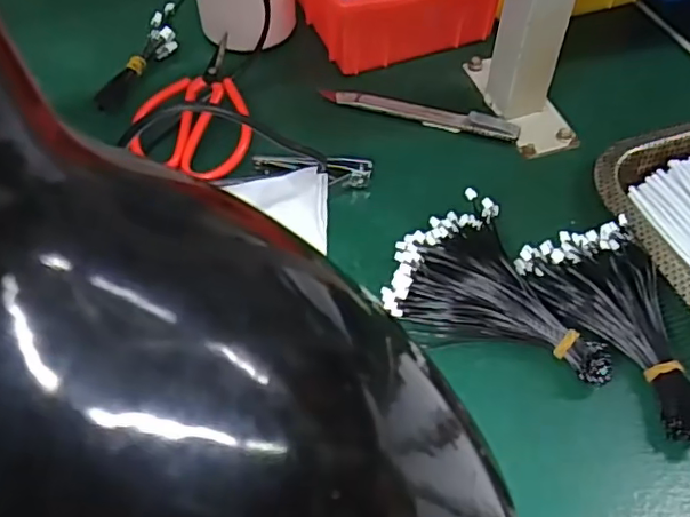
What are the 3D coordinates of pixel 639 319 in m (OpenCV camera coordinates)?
(0.153, 0.032, 0.342)

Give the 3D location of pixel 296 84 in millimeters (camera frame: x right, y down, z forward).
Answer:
(-34, -123, 464)

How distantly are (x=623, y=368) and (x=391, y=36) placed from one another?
26.6 cm

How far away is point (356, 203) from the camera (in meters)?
0.412

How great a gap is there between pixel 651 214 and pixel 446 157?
0.129 metres

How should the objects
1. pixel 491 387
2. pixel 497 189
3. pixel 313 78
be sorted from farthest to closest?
1. pixel 313 78
2. pixel 497 189
3. pixel 491 387

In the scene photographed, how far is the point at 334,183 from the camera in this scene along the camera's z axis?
0.404 m

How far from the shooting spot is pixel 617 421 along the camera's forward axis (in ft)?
1.069

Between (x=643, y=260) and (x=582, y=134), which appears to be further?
(x=582, y=134)

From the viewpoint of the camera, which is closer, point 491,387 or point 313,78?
point 491,387

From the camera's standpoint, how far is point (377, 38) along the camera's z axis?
0.453m

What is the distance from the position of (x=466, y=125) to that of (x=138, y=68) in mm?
233

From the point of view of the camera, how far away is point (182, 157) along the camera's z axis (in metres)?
0.418

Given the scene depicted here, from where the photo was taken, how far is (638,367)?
33.4cm

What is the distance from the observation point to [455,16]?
0.469 meters

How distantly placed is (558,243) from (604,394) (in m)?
0.086

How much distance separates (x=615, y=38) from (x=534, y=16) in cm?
16.4

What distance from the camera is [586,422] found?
32.7 centimetres

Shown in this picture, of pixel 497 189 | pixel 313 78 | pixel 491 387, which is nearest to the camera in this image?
pixel 491 387

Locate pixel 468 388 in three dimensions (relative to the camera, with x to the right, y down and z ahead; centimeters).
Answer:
(6.3, 6.6, 33.5)

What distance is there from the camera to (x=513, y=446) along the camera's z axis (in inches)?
12.56

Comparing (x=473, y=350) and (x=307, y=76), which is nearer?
(x=473, y=350)

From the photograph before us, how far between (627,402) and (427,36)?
286 millimetres
